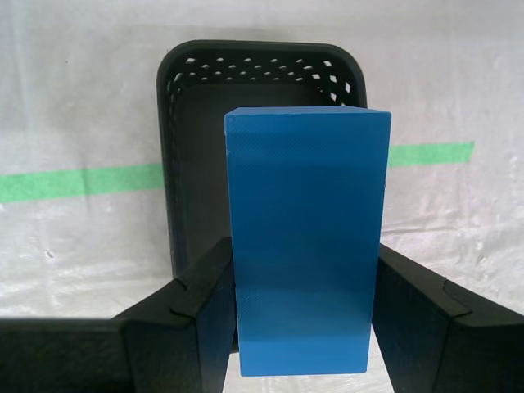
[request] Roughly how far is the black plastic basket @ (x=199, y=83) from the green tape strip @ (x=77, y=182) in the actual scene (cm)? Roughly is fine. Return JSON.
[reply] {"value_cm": 12}
